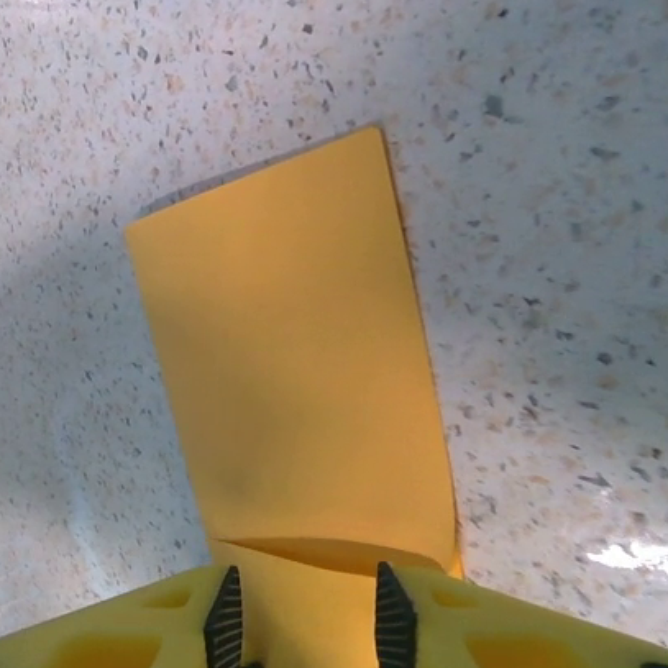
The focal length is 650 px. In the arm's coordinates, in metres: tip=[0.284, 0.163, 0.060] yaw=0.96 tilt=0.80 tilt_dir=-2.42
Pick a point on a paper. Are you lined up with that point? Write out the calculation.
Paper: pixel (276, 284)
Going straight down, the gripper lands at: (496, 474)
Gap right in the picture ≈ -0.063 m
Gap up in the picture ≈ 0.032 m
Picture right, in the arm's axes = (cos(yaw), sin(yaw)) = (cos(0.96), sin(0.96)) = (0.574, 0.819)
Picture up, in the arm's axes = (-sin(yaw), cos(yaw)) = (-0.819, 0.574)
Move = gap right × picture right + gap up × picture up = -0.063 × (0.574, 0.819) + 0.032 × (-0.819, 0.574) = (-0.062, -0.033) m
New position = tip + move = (0.284, 0.163) + (-0.062, -0.033) = (0.222, 0.130) m
Length of the move = √((-0.062)² + (-0.033)²) = 0.070 m
Lined up (within 0.02 m)? 0.070 ≥ 0.02, so no
